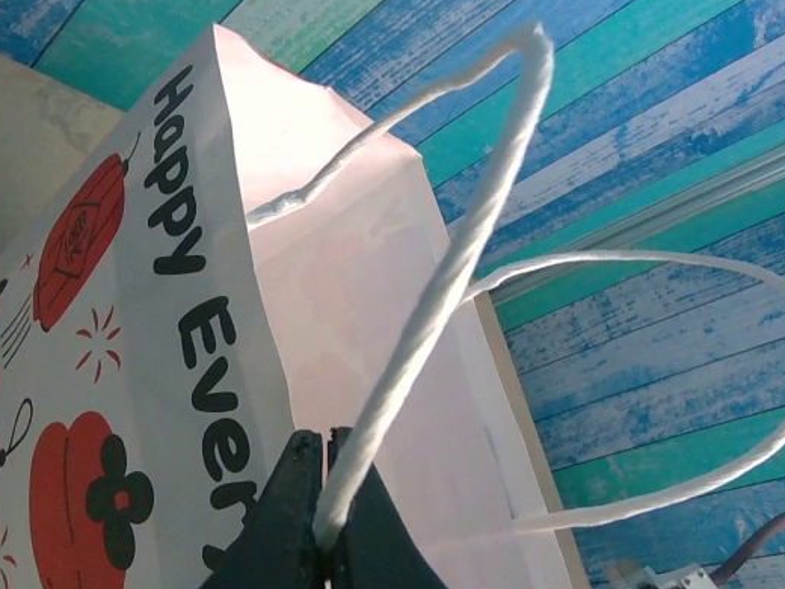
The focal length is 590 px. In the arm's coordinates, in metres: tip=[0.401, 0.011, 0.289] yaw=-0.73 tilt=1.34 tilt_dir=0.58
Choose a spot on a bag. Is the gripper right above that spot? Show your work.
Bag: pixel (110, 396)
Going straight down, the gripper lands: below the image
Gap right in the image ~ -0.006 m
Gap up in the image ~ 0.038 m
Image right, in the arm's axes = (cos(yaw), sin(yaw)) = (cos(-0.73), sin(-0.73)) = (0.745, -0.667)
Image up, in the arm's axes = (-sin(yaw), cos(yaw)) = (0.667, 0.745)
Move = gap right * image right + gap up * image up = -0.006 * (0.745, -0.667) + 0.038 * (0.667, 0.745) = (0.021, 0.032) m
Target = tip + move = (0.401, 0.011) + (0.021, 0.032) = (0.422, 0.043) m
Length of the move = sqrt(0.021**2 + 0.032**2) = 0.038 m
Lined up (within 0.02 m)? 0.038 >= 0.02, so no
